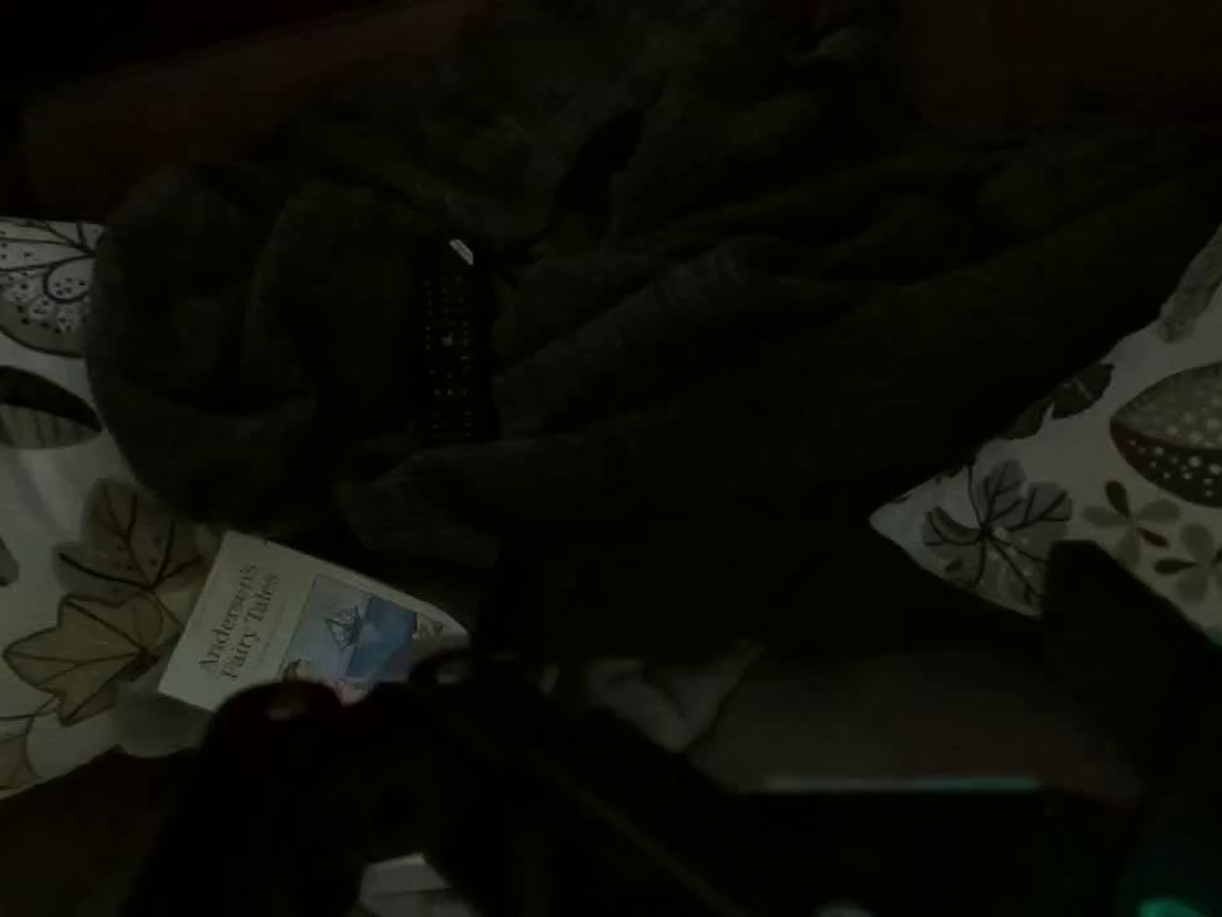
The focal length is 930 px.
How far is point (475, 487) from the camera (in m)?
0.654
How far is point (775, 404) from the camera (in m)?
0.649
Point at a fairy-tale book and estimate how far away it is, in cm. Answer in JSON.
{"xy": [299, 623], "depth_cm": 65.9}
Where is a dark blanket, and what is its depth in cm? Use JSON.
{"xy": [718, 331], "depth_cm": 61.3}
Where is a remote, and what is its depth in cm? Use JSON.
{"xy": [453, 345], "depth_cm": 67.9}
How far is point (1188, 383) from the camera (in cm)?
51.1
